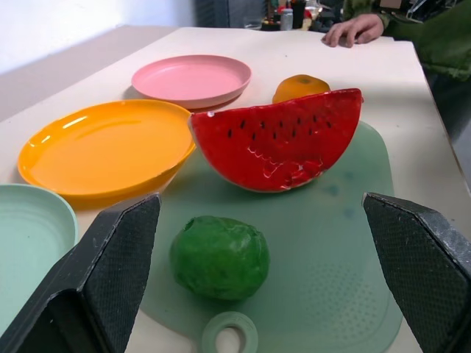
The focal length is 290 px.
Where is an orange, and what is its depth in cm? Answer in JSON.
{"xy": [298, 86], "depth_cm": 33.3}
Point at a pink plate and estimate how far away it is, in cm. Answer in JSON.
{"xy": [190, 81], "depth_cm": 48.5}
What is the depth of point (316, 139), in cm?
25.5
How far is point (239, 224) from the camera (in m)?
0.18
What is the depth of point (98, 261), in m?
0.06
